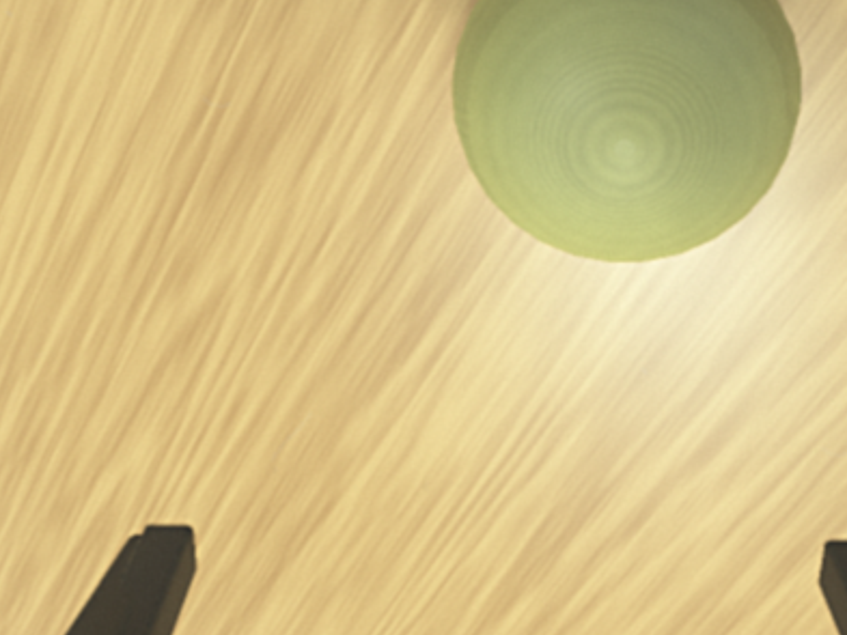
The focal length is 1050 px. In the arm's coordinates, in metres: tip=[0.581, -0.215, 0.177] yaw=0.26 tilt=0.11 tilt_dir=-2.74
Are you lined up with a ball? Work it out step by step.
Ball: pixel (626, 89)
Going straight down, the gripper lands at: (557, 191)
Offset right in the image: about 0.012 m
Offset up in the image: about 0.044 m
Image right, in the arm's axes = (cos(yaw), sin(yaw)) = (cos(0.26), sin(0.26)) = (0.966, 0.257)
Image up, in the arm's axes = (-sin(yaw), cos(yaw)) = (-0.257, 0.966)
Move = offset right * image right + offset up * image up = 0.012 * (0.966, 0.257) + 0.044 * (-0.257, 0.966) = (0.000, 0.046) m
New position = tip + move = (0.581, -0.215) + (0.000, 0.046) = (0.581, -0.169) m
Distance to move = sqrt(0.000^2 + 0.046^2) = 0.046 m
Lined up (within 0.02 m)? 0.046 >= 0.02, so no
